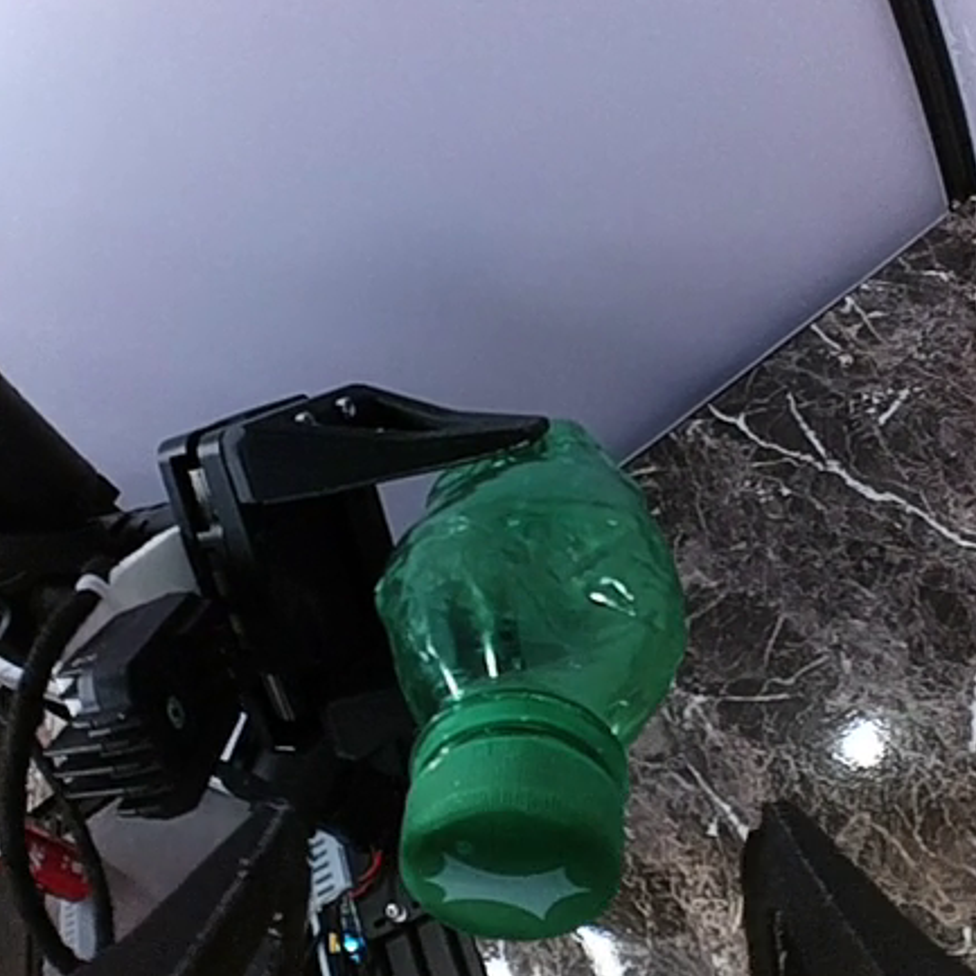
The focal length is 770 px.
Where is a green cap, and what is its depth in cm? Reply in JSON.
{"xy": [519, 776], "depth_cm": 9.1}
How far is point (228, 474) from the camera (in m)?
0.19
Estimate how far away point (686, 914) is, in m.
0.38
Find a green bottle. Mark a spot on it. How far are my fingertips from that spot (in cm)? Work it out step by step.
Where the fingertips would meet: pixel (529, 844), depth: about 9.4 cm
Green bottle: pixel (530, 598), depth: about 13.5 cm
Forward = object depth - fingertip depth = 13.5 - 9.4 = 4.1 cm
Right of the fingertips: about 0.0 cm
Down from the fingertips: about -2.6 cm
Distance = sqrt(forward^2 + right^2 + down^2) = sqrt(4.1^2 + 0.0^2 + (-2.6)^2) = 4.9 cm
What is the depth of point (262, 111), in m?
0.46
